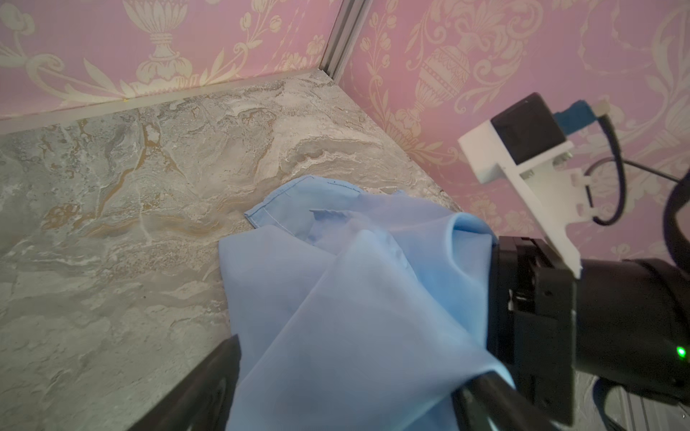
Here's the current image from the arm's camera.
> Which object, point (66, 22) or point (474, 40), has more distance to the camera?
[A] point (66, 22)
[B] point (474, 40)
B
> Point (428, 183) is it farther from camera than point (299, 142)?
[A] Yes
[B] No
A
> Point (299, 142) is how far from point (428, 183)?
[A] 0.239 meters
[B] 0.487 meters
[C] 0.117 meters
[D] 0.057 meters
A
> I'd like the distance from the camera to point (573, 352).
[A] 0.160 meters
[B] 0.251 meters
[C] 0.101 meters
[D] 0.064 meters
C
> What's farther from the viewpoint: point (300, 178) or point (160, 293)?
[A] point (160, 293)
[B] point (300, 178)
B
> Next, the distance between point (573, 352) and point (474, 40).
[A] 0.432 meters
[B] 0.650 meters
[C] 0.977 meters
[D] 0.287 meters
A
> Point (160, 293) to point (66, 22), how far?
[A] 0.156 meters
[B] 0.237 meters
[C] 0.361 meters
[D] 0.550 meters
B
